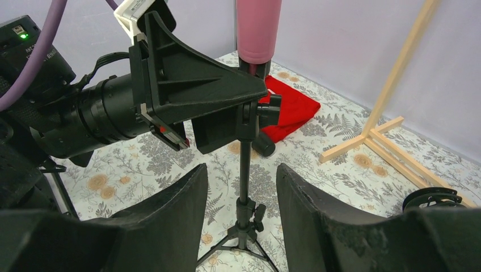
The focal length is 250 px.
How far is the tripod stand at pixel (254, 113) beyond where the jaws currently end, along the gripper axis? In cm, please.
Answer:
5.4
Along the approach vector, what's the offset from the TCP to the black cylinder at pixel (101, 122)? In cm, please.
Answer:
6.1
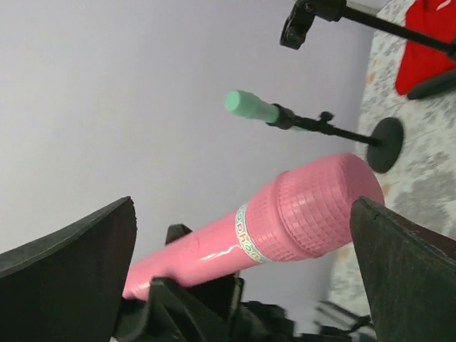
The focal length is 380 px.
How far is the pink microphone at pixel (289, 226) beyond where the jaws currently end, along the gripper axis? In cm, please.
Answer:
0.5
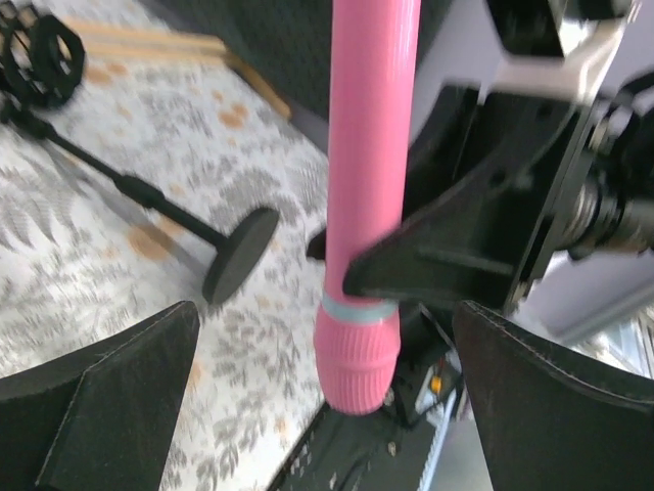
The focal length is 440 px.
How far is the pink microphone at pixel (375, 25) beyond where the jaws currently end, along the gripper axis? In cm, please.
Answer:
7.6
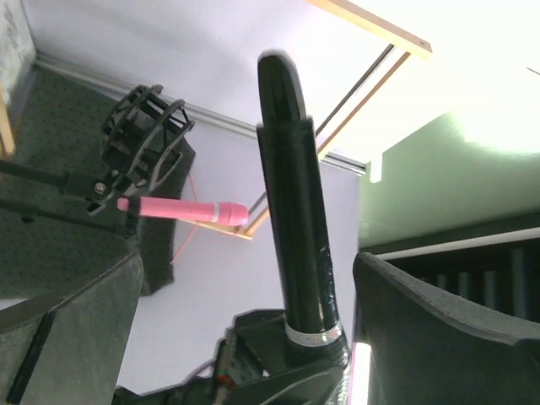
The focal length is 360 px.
How far is the black cylinder at pixel (285, 132) beyond where the jaws currently end, along the gripper axis? In cm, please.
Answer:
6.8
